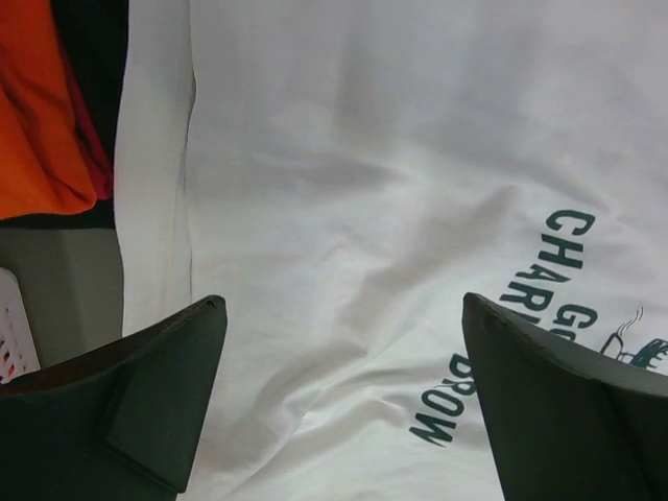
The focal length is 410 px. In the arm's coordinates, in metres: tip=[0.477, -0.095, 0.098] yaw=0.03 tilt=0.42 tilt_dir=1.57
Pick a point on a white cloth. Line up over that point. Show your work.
White cloth: pixel (374, 161)
Spot straight below the gripper: (341, 229)
Error right in the image: about 0.016 m
Error up in the image: about 0.037 m
Image right, in the arm's axes = (cos(yaw), sin(yaw)) = (cos(0.03), sin(0.03)) = (1.000, 0.030)
Image up, in the arm's axes = (-sin(yaw), cos(yaw)) = (-0.030, 1.000)
Move = error right * image right + error up * image up = 0.016 * (1.000, 0.030) + 0.037 * (-0.030, 1.000) = (0.015, 0.037) m
Target = tip + move = (0.477, -0.095) + (0.015, 0.037) = (0.492, -0.058) m
Distance to move = sqrt(0.015^2 + 0.037^2) = 0.040 m
Lined up before moving (within 0.02 m)? 0.040 >= 0.02, so no
